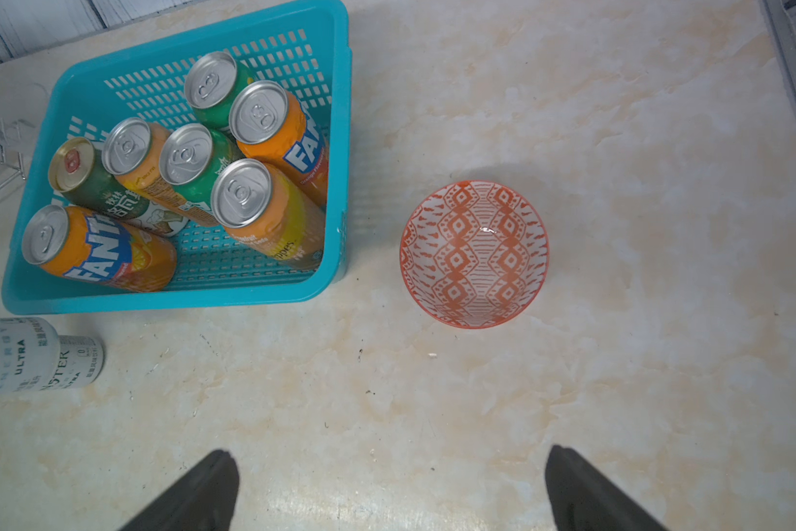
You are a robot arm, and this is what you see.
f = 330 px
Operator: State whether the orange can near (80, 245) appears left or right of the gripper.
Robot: Left
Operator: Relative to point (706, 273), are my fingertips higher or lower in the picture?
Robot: Lower
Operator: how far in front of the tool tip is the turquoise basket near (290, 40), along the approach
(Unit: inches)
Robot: 12.5in
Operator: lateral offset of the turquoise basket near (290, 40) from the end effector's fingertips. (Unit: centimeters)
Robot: Left: 10.4cm
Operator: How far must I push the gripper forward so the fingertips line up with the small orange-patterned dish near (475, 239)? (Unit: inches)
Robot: 8.6in
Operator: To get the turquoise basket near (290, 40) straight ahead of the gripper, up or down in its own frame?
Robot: Up
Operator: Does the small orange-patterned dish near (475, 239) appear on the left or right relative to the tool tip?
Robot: Right
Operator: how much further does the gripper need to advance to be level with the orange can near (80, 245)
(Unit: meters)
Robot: 0.205m
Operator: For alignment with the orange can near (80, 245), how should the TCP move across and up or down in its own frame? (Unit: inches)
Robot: Left: 11.1in, down: 1.0in
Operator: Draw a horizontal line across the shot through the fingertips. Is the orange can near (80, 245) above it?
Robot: Yes
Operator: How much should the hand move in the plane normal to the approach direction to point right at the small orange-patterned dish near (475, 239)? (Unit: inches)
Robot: Right: 2.9in, down: 1.0in
